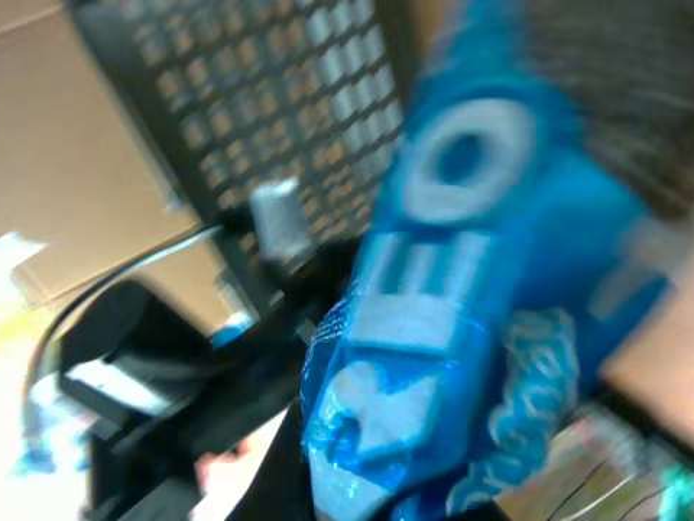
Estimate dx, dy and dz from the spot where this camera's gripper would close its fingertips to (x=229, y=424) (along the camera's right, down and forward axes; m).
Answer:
(-0.070, 0.063, 0.184)

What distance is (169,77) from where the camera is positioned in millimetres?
362

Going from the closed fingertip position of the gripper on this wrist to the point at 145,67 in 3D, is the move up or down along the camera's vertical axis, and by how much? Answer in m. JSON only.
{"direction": "up", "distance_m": 0.180}

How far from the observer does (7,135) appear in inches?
29.42

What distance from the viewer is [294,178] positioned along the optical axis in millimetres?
453

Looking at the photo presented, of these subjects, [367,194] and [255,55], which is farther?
[367,194]

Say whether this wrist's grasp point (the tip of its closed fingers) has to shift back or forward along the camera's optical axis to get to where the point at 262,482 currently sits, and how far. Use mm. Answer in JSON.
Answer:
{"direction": "back", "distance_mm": 34}

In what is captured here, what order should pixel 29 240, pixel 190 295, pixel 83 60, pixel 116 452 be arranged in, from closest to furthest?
pixel 116 452, pixel 83 60, pixel 29 240, pixel 190 295

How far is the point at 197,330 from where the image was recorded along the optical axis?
0.27 metres

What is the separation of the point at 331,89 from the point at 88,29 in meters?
0.20

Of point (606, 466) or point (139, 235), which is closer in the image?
point (606, 466)

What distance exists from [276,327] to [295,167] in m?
0.21

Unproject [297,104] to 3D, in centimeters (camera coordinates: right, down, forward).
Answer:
(-4.5, -14.1, 42.4)

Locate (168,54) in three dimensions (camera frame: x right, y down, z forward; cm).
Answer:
(-13.6, -15.7, 35.6)

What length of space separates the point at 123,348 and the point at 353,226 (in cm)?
31.3

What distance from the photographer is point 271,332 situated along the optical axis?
284 mm

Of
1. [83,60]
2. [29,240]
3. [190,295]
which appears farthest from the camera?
[190,295]

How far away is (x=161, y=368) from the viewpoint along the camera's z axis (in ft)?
0.80

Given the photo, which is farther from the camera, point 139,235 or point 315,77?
point 139,235

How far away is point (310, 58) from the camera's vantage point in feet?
1.34

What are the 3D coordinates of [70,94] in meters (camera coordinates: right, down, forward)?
(-0.455, -0.272, 0.764)

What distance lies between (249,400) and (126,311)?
87 millimetres

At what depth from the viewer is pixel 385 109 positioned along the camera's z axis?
46.9cm

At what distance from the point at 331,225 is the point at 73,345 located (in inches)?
11.56

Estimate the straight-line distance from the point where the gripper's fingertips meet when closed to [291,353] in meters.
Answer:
0.19

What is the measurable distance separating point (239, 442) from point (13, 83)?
745mm

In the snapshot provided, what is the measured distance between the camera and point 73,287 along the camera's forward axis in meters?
0.88
